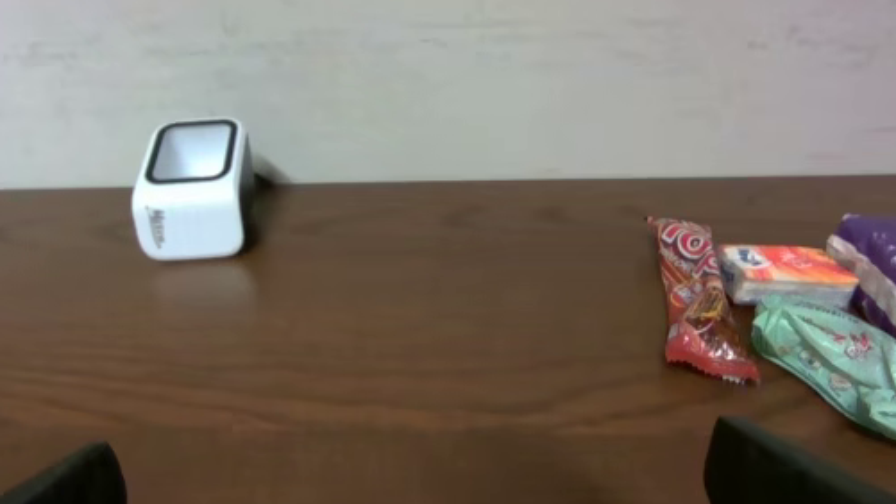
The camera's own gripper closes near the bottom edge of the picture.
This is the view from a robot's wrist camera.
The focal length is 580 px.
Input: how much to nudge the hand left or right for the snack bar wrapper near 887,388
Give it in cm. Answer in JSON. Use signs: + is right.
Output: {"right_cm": 24.6}
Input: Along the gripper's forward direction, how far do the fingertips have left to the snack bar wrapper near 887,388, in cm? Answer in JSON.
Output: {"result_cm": 16.9}
